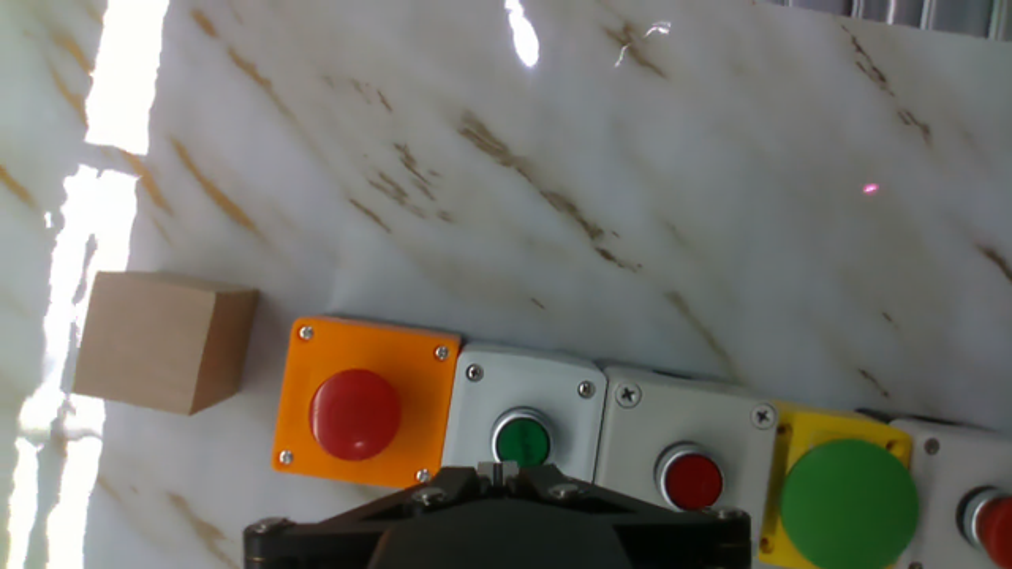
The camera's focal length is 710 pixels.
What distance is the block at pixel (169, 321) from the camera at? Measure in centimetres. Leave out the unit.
33.8

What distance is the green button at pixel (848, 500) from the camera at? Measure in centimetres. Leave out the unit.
31.3

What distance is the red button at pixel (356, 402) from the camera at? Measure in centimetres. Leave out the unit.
30.9

